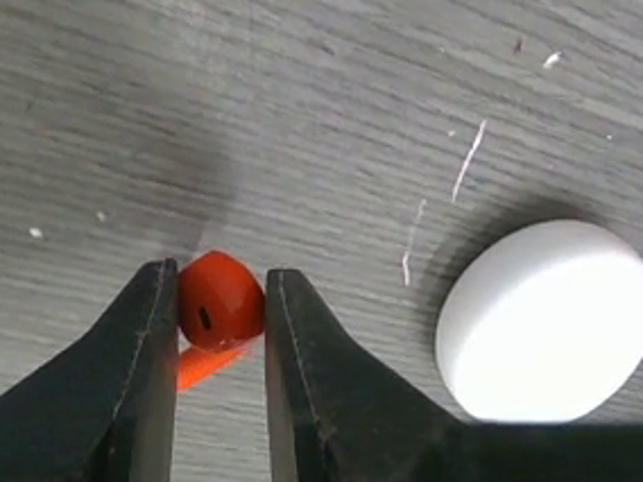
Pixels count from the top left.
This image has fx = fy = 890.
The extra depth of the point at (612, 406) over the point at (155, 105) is 10 centimeters.
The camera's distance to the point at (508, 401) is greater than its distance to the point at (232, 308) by 6 centimeters.
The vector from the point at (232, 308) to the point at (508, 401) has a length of 8 centimeters.
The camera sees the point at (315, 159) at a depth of 17 centimeters.
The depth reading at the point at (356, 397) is 9 centimeters.
